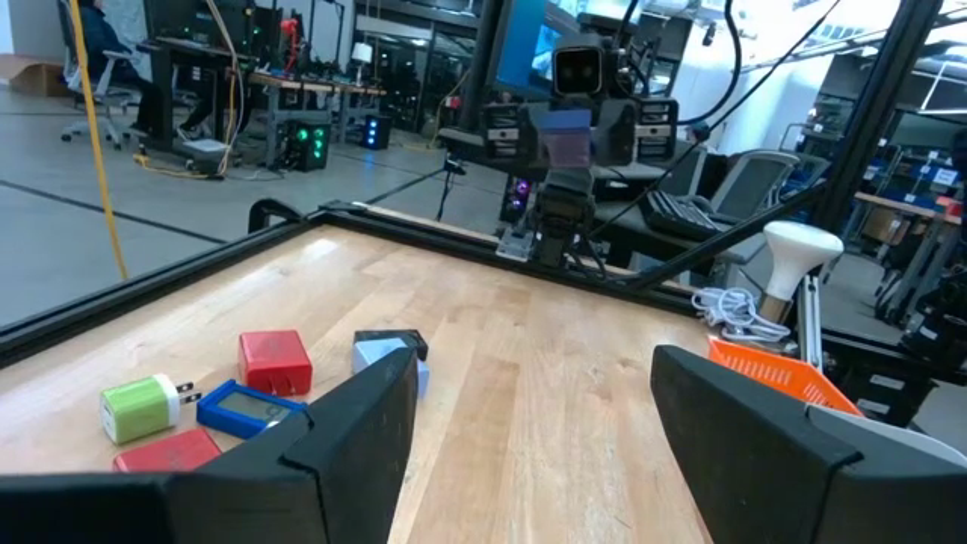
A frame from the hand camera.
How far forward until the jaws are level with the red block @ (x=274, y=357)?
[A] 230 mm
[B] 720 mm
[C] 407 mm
A
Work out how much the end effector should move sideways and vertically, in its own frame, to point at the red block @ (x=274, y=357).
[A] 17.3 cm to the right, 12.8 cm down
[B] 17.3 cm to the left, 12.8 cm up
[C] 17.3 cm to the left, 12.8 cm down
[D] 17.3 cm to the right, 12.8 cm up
C
